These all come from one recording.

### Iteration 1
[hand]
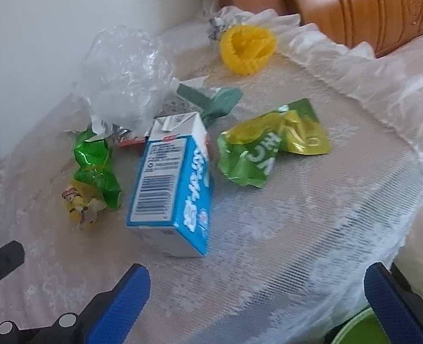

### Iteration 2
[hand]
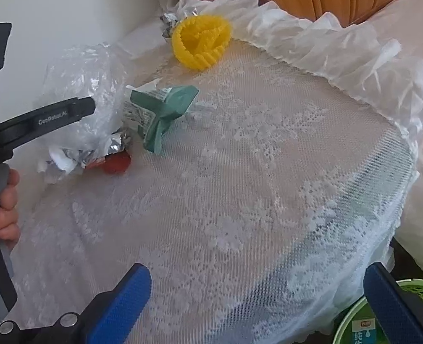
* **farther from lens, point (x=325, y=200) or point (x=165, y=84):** point (x=165, y=84)
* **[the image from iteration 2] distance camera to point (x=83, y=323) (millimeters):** 71
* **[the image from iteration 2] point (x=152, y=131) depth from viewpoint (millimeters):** 247
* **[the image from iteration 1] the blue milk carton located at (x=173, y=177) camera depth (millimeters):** 182
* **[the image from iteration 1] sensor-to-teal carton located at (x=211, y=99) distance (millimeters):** 258
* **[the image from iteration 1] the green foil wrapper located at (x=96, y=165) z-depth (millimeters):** 269
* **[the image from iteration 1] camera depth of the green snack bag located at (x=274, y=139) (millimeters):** 219
